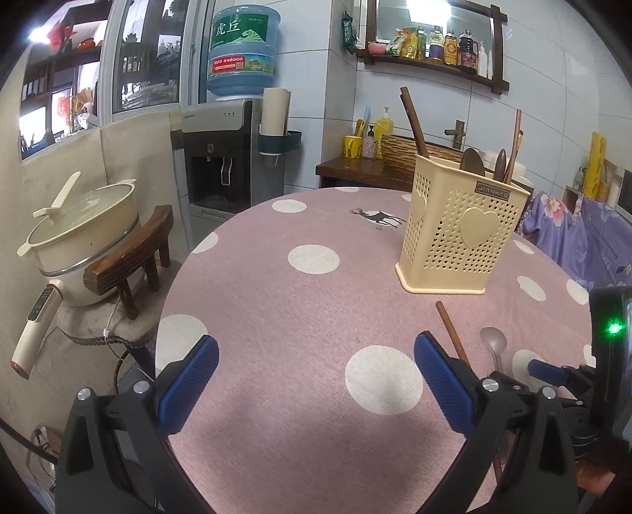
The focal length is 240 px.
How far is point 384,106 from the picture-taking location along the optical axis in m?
1.011

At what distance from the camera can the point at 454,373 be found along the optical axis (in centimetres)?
7.4

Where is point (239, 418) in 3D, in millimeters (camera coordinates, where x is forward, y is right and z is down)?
(148, -58, 114)

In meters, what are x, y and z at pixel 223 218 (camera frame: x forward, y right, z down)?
(0.868, -0.357, -0.182)

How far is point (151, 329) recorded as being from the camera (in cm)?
35.5

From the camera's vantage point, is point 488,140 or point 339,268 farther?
point 488,140

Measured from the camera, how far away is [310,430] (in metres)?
0.147

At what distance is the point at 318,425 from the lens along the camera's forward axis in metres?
0.150

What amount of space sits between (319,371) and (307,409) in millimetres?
38

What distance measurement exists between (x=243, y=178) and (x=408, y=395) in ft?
2.597

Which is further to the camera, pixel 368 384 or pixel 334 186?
pixel 334 186

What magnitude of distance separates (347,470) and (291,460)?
39mm

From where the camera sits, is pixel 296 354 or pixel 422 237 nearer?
pixel 296 354

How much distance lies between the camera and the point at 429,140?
1013 mm

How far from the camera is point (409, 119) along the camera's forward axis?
0.221m

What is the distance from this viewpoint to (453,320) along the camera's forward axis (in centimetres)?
24.4

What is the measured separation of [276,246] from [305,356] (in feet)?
0.621

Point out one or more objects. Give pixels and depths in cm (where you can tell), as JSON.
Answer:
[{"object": "holder", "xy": [458, 233], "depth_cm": 23.1}, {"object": "water dispenser", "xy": [224, 157]}, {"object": "wooden stool", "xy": [135, 252], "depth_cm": 30.1}]
